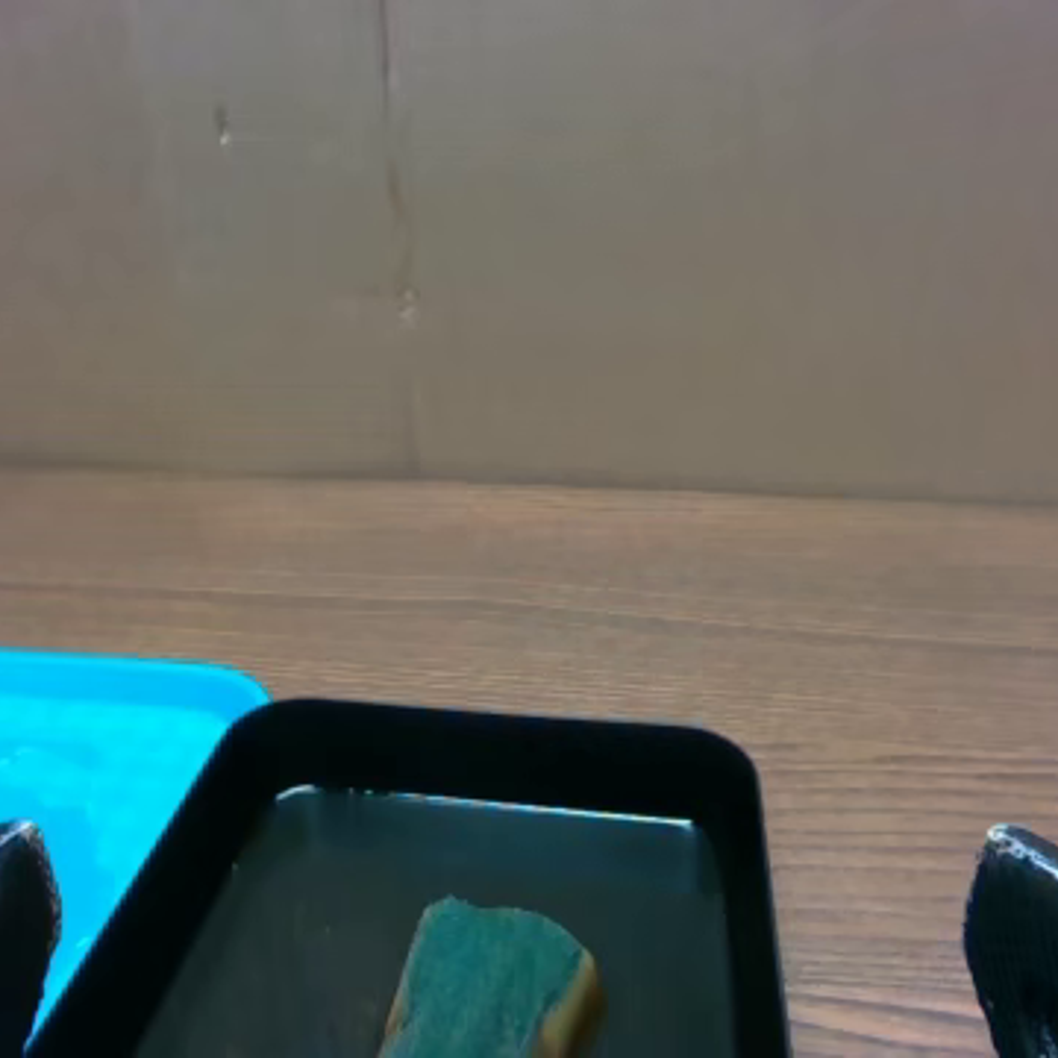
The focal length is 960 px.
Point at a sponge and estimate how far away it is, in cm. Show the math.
Location: (498, 988)
Endpoints: (404, 977), (595, 977)
Size in the image = 595 - 404 = 191 px
Real size ≈ 5.3 cm
Depth = focal length * real size / size in the image = 960 * 5.3 / 191 = 26.6 cm
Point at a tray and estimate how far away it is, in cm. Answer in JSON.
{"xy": [368, 809], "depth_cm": 36.3}
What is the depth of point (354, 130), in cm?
56.0
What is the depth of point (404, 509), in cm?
62.0
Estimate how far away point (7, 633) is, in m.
0.493
